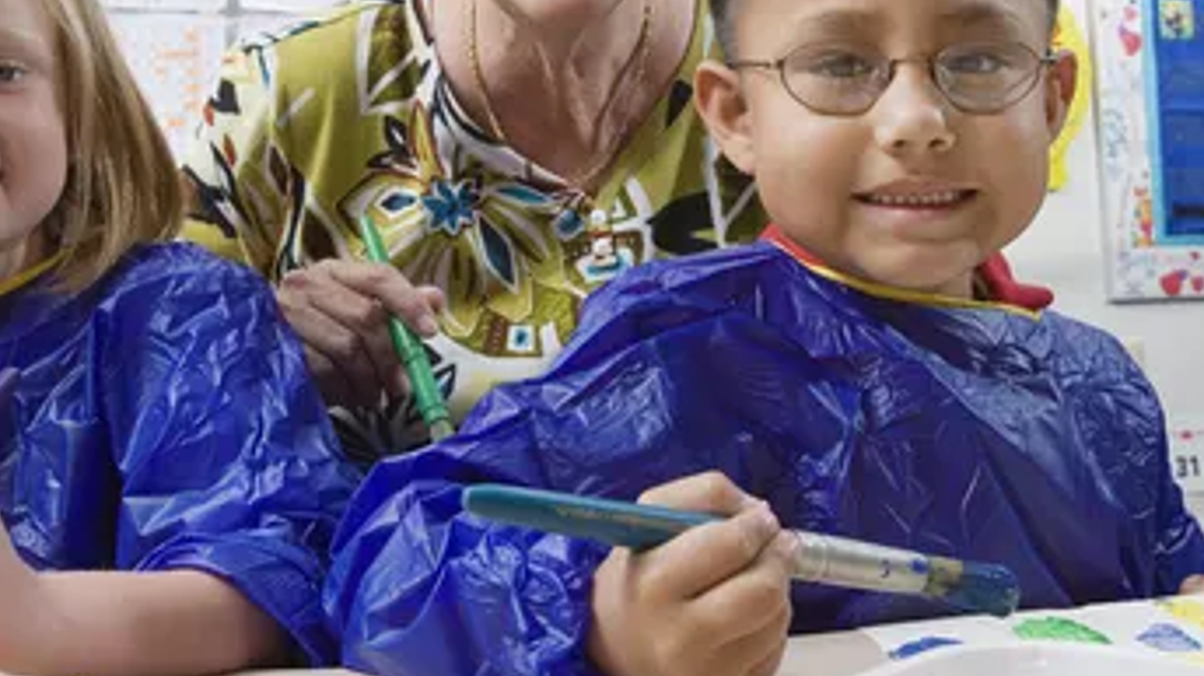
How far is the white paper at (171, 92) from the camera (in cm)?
217.6
